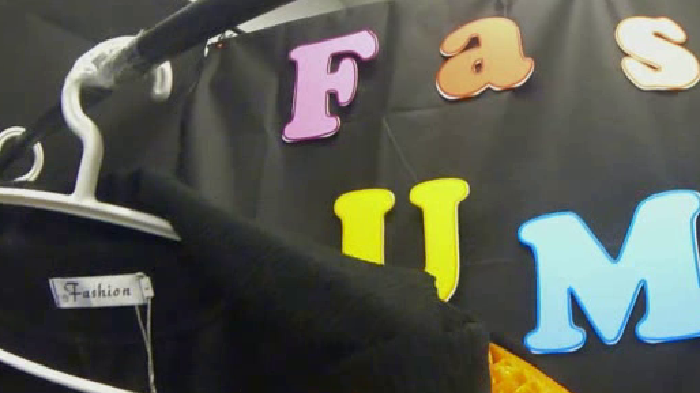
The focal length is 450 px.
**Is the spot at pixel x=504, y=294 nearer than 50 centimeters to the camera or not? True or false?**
false

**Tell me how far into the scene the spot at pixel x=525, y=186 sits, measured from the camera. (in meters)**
0.766 meters

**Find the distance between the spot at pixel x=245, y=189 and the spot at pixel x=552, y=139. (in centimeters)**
72.1 centimeters

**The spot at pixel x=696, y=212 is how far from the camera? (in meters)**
0.563 meters

